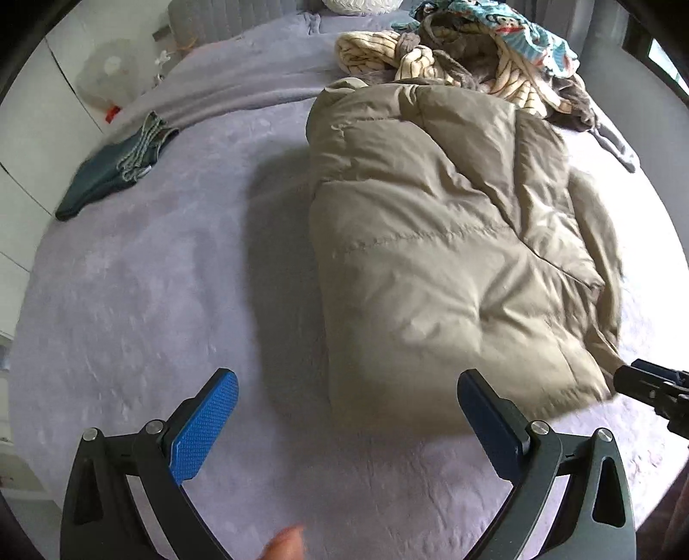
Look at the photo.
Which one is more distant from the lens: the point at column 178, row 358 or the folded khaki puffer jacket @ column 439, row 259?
The point at column 178, row 358.
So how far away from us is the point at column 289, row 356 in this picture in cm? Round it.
24 centimeters.
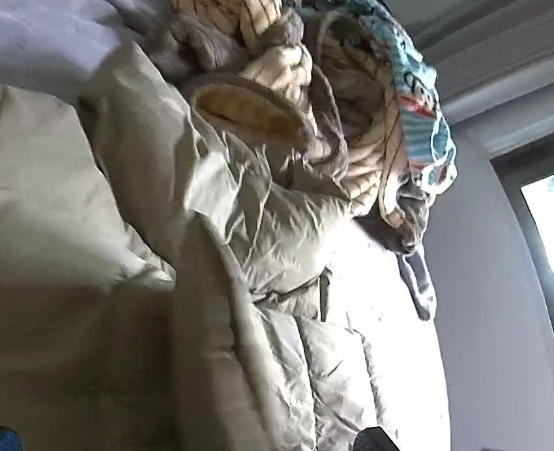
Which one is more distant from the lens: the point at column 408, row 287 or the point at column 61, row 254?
The point at column 408, row 287.
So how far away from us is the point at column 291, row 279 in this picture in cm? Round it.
31 centimeters.
